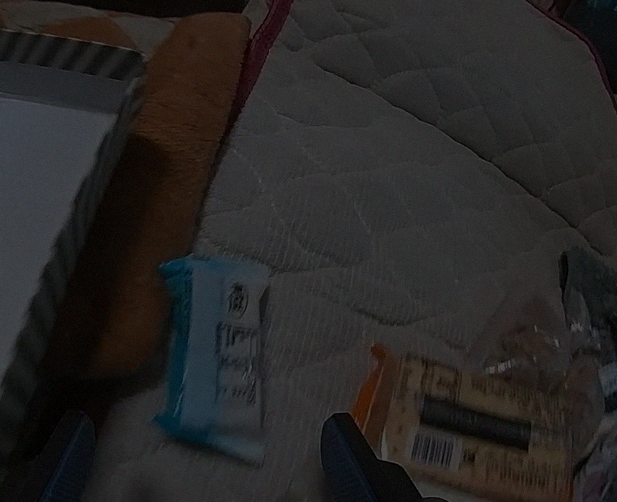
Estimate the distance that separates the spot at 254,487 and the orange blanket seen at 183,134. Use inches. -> 6.9 in
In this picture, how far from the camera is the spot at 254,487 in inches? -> 6.2 in
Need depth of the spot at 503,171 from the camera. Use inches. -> 17.0 in
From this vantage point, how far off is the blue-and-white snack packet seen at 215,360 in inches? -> 6.2 in
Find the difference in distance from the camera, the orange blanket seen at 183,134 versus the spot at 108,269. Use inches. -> 2.6 in
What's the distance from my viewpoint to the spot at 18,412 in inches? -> 4.0 in
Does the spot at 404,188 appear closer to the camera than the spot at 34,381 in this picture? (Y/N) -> N
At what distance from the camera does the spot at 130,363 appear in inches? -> 5.8 in
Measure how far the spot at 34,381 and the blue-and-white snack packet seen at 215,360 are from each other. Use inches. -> 2.6 in
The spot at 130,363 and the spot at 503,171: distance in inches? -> 16.3 in
